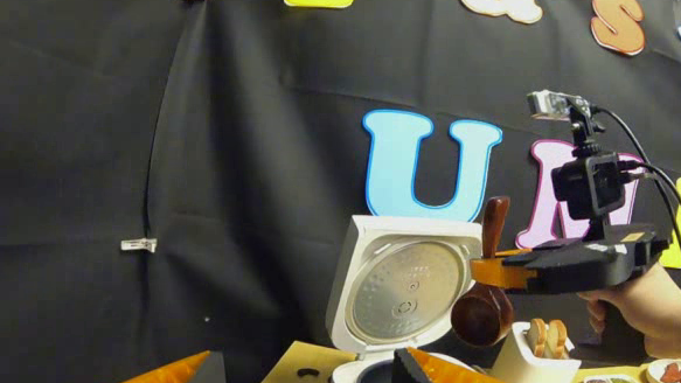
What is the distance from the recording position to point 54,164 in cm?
53.9

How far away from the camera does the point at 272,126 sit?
2.853 feet

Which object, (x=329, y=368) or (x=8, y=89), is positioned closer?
(x=8, y=89)

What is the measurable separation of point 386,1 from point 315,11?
18.4cm

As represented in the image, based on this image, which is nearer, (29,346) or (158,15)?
(29,346)

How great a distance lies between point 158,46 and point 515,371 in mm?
1106

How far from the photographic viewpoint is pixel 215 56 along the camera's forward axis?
34.19 inches

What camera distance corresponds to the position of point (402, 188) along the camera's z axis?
0.860 meters

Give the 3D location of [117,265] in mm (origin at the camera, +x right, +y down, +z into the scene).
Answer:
(-514, 201, 741)

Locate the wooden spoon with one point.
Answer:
[486,290]

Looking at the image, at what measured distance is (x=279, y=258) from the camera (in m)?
0.884

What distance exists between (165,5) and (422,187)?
815 mm

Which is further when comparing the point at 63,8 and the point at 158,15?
the point at 158,15

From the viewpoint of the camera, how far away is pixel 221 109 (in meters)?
0.877

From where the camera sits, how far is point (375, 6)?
33.16 inches

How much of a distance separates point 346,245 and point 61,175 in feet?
1.795

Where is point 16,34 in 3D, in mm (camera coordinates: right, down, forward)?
(-521, -296, 385)

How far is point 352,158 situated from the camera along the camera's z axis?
870 millimetres

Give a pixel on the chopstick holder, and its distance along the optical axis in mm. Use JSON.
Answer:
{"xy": [530, 362], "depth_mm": 525}
